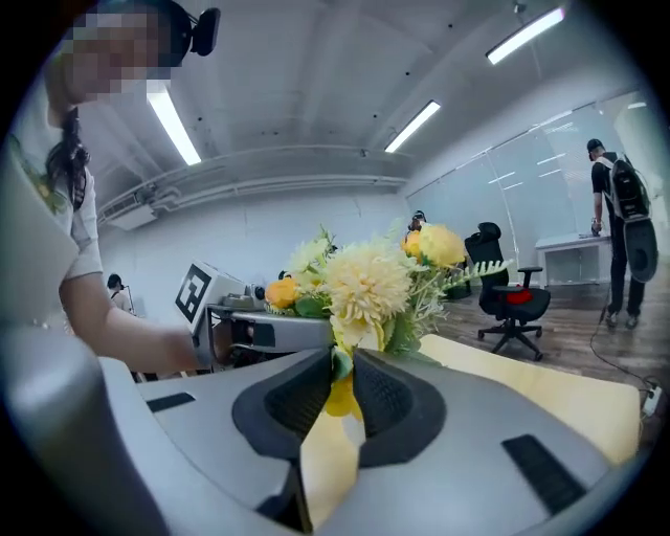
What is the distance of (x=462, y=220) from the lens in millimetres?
2733

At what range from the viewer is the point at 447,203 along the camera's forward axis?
2973 mm

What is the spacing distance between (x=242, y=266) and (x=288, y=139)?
109.91 inches

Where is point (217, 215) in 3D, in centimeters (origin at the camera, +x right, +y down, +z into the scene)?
(-241.2, -105.5, 264.9)

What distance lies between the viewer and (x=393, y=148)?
2462 mm

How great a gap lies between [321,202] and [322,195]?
0.192 m

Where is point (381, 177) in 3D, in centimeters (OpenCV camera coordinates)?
(106.8, -216.7, 342.6)

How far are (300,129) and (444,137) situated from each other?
311.4 cm

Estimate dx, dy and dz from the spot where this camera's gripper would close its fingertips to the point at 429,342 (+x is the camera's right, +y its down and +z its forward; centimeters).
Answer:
(32.0, 20.2, 35.4)

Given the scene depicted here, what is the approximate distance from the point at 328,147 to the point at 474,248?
2.796m

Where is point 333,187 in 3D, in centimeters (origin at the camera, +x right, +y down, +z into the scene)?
(-8.7, -188.7, 350.9)

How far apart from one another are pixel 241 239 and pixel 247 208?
2.132ft

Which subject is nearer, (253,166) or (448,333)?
(448,333)

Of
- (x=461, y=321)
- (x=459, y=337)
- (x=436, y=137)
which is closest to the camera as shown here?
(x=459, y=337)

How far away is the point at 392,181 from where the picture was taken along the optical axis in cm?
364.5

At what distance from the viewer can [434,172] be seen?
3.046m

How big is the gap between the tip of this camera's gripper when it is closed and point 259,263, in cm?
312.6

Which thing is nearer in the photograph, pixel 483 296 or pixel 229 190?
pixel 483 296

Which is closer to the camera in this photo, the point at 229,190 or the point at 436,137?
the point at 229,190

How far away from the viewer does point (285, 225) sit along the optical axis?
3080 mm

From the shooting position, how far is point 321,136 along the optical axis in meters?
2.873

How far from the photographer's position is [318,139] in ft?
9.623

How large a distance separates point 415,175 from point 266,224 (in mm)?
3865

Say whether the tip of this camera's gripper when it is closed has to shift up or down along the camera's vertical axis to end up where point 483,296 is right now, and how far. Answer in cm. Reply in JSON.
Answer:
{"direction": "down", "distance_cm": 20.3}

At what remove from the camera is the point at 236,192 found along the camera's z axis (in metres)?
2.403

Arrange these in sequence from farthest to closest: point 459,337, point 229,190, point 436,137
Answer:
point 436,137 → point 229,190 → point 459,337

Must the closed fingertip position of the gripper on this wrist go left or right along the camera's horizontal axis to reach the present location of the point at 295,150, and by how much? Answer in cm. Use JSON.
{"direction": "left", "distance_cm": 84.7}
